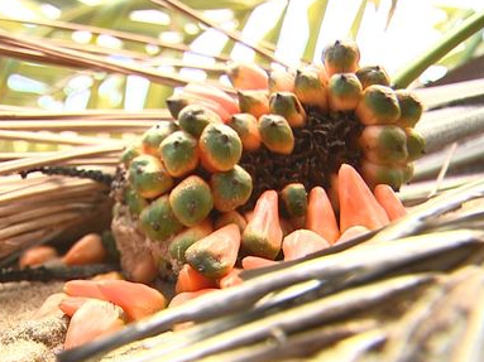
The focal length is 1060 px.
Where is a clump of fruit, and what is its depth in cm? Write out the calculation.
Position in the image: (268, 167)
Edge pixels: (114, 225), (422, 106)
Apparent size = √((422 - 114)² + (225 - 106)²) = 330 px
Physical size ≈ 9.8 cm
Depth = focal length × physical size / apparent size = 1060 × 9.8 / 330 = 31.5 cm
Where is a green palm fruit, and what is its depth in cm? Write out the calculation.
Position in the image: (191, 201)
Edge pixels: (187, 226), (195, 175)
Apparent size = √((195 - 187)² + (226 - 175)²) = 52 px
Physical size ≈ 1.5 cm
Depth = focal length × physical size / apparent size = 1060 × 1.5 / 52 = 30.6 cm
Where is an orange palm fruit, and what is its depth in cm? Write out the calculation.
Position in the image: (120, 295)
Edge pixels: (65, 283), (164, 305)
Apparent size = √((164 - 65)² + (305 - 283)²) = 101 px
Physical size ≈ 3.0 cm
Depth = focal length × physical size / apparent size = 1060 × 3.0 / 101 = 31.5 cm
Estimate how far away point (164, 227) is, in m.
0.318
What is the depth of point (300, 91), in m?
0.321
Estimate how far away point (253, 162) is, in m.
0.319
